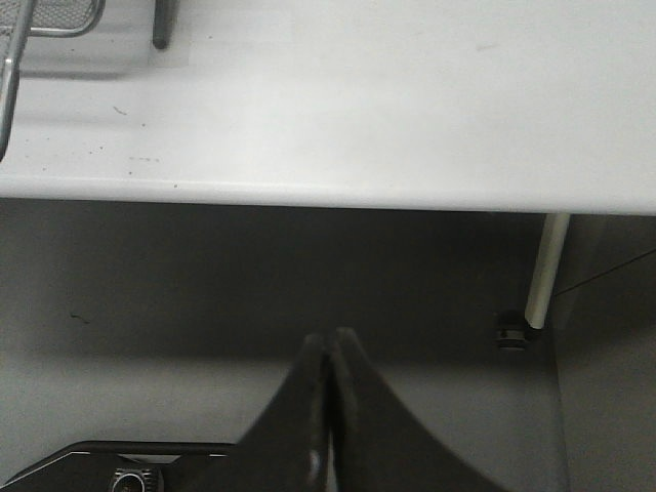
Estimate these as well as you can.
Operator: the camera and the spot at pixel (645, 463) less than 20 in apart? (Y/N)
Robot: N
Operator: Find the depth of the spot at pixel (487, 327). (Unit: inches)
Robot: 42.8
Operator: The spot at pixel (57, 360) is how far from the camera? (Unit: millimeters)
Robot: 1100
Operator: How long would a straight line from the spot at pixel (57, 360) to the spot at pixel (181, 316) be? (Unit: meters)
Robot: 0.277
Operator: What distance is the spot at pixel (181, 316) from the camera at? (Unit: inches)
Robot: 44.0
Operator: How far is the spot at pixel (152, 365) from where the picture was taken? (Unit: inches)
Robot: 42.9
